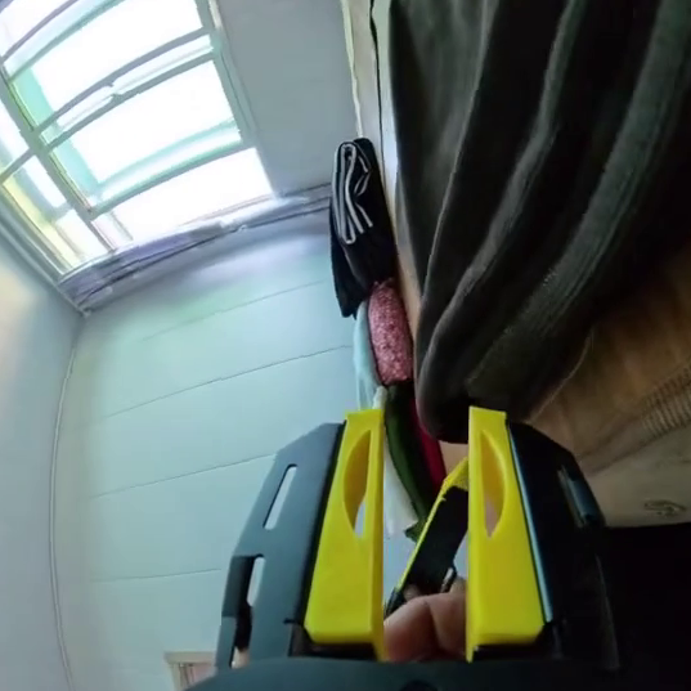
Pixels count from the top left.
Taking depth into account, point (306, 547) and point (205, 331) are 3.0 m apart.
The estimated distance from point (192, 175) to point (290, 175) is 0.8 m.
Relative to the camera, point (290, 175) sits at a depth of 2.8 m.
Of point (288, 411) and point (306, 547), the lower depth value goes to point (306, 547).
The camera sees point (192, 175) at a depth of 2.7 m.
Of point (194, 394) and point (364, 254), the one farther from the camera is point (194, 394).
